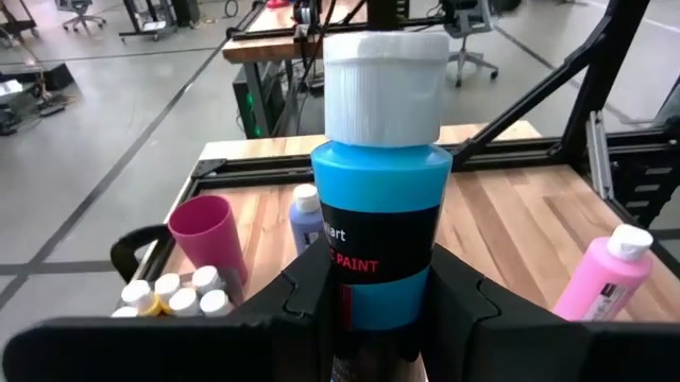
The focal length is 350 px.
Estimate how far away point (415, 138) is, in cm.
6.9
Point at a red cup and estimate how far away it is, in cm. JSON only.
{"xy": [202, 222], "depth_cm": 45.9}
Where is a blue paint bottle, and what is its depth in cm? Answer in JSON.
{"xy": [380, 166], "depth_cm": 6.7}
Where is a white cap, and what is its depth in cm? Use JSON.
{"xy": [384, 65], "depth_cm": 6.4}
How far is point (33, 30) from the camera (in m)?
4.997
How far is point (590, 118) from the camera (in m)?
0.601
